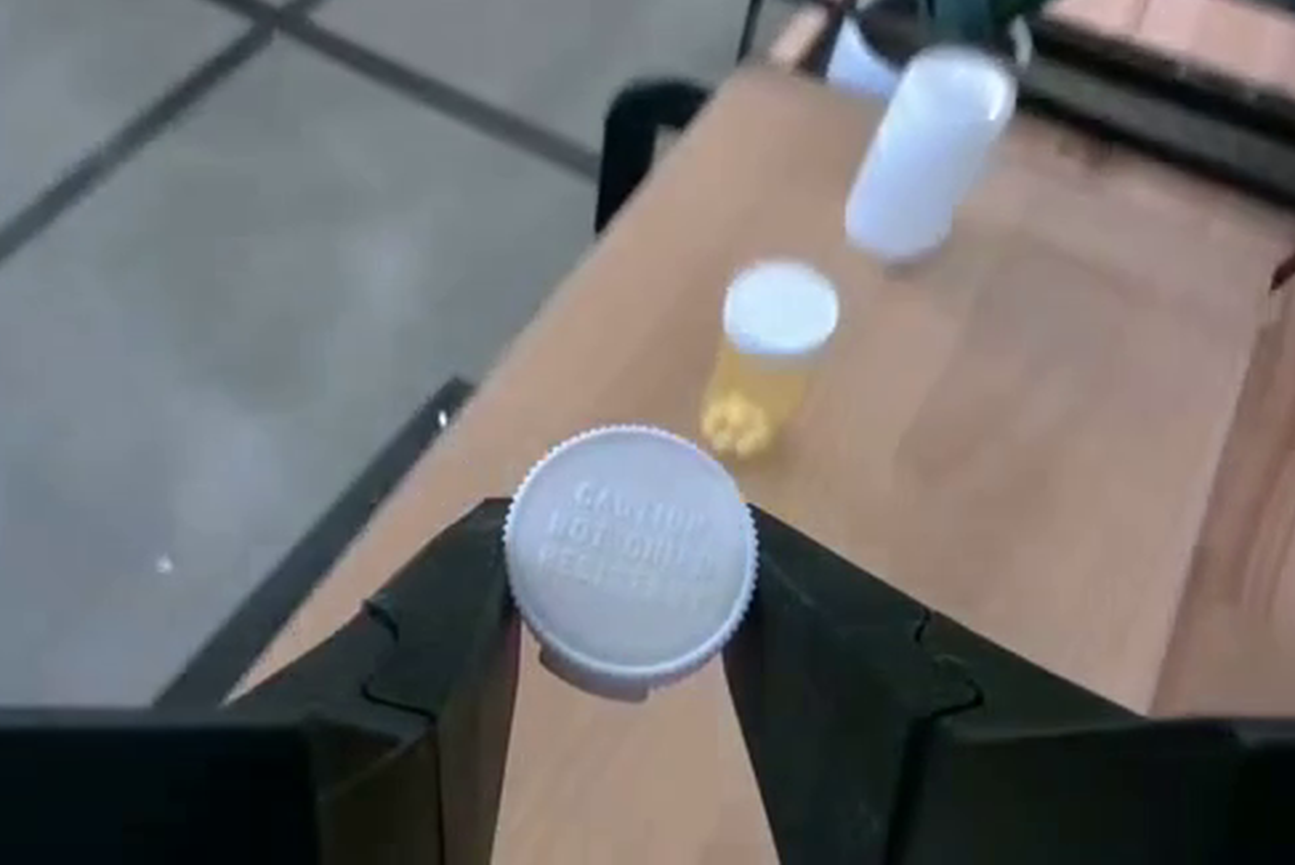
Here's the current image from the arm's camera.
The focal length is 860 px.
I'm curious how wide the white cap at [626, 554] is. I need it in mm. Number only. 25
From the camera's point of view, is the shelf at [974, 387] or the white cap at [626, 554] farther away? shelf
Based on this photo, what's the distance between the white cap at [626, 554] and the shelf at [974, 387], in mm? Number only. 212
